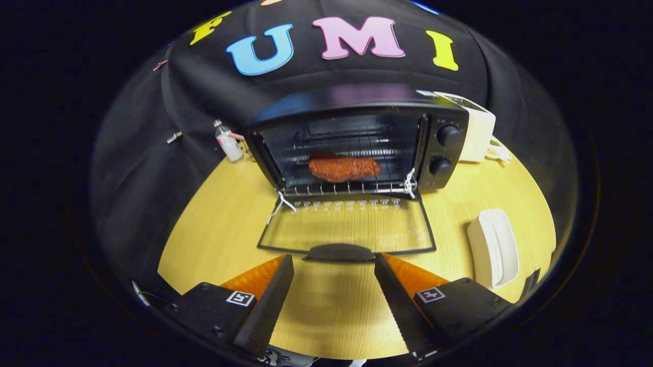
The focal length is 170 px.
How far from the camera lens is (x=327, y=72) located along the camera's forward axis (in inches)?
20.23

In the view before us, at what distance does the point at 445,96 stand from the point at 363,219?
456 mm

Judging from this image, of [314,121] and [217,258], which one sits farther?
[217,258]

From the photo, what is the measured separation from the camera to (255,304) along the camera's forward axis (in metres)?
0.064

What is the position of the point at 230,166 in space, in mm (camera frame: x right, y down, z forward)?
(-365, -96, 519)

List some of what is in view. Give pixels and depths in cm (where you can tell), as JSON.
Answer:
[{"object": "small bottle", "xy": [228, 141], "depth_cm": 45.6}, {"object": "white appliance", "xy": [477, 130]}, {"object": "black toaster oven", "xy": [357, 142]}, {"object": "white oblong dish", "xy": [494, 247]}, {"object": "wire rack", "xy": [347, 189]}, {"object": "wooden table", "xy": [219, 224], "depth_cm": 33.0}]

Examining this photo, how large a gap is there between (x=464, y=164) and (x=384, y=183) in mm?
276

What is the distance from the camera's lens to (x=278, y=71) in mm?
497

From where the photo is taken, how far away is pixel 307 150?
352 millimetres

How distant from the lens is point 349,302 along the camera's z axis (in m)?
0.177

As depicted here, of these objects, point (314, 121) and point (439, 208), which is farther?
point (439, 208)

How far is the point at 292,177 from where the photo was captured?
0.333m

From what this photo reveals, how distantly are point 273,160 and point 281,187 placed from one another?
6.1cm

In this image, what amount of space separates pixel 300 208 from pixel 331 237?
9.2cm

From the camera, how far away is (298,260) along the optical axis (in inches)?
9.43

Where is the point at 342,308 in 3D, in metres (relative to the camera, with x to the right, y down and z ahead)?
(0.015, 0.184, 0.171)

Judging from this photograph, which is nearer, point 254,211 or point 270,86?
point 254,211

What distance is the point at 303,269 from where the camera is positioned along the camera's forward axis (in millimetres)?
226
